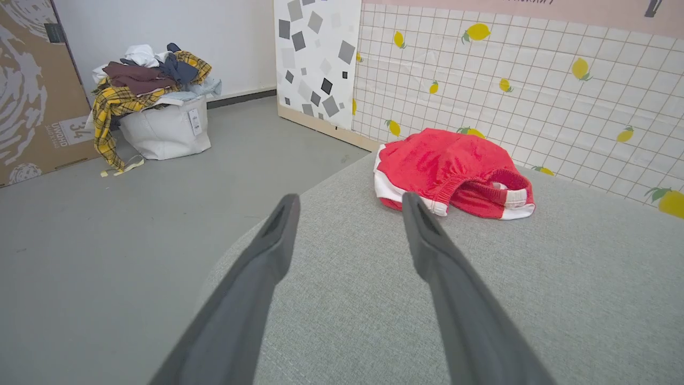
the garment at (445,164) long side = 196mm
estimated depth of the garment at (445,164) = 330mm
